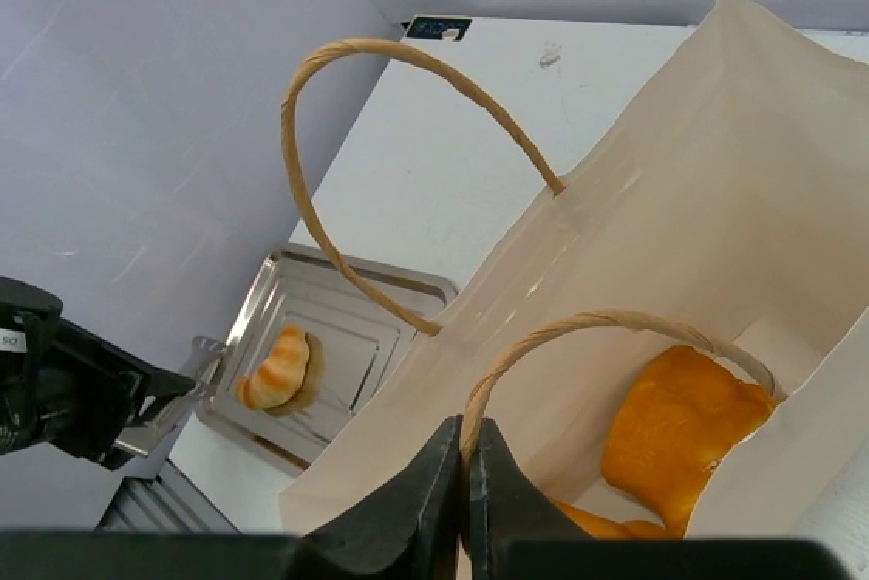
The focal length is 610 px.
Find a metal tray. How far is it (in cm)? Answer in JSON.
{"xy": [297, 288], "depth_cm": 78.0}
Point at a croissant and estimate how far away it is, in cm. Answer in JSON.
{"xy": [289, 373], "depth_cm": 70.2}
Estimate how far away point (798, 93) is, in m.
0.24
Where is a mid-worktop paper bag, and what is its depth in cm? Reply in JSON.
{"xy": [761, 149], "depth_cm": 28.0}
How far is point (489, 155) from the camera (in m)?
0.69
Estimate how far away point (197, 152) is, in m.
0.74
